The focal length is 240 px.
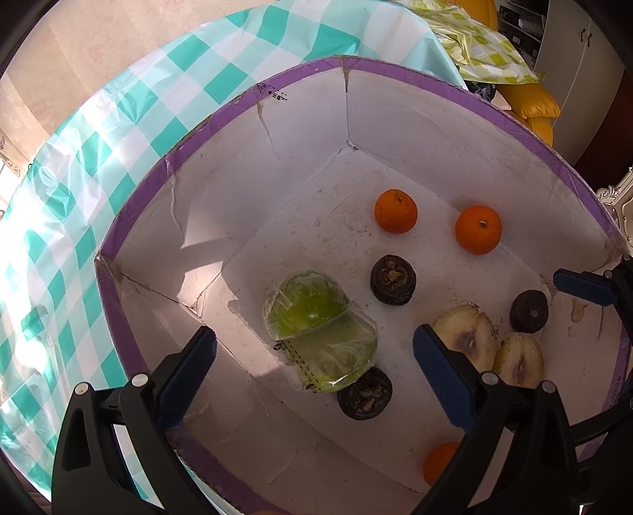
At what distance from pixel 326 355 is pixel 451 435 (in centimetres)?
13.9

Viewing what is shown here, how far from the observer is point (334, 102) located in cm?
19.1

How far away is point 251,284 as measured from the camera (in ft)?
0.675

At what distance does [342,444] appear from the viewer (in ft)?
0.490

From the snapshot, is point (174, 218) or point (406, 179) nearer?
point (174, 218)

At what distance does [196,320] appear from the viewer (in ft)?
0.612

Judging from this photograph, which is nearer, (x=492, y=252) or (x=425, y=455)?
(x=425, y=455)

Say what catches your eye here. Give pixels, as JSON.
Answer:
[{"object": "teal checked tablecloth", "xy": [79, 190]}]

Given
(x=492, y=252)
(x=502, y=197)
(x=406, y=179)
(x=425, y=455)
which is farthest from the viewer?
(x=406, y=179)

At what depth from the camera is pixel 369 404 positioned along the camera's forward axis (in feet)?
0.458

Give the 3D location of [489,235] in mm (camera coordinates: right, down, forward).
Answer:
(145, -20, 164)

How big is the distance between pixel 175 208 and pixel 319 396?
172mm

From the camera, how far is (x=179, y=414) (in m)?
0.064

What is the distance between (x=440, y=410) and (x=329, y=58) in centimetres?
29.7

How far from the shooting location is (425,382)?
0.527 feet

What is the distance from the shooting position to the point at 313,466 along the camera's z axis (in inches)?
4.38

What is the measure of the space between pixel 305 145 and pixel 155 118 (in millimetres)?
265

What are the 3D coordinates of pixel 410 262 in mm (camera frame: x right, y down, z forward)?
(82, 2, 199)
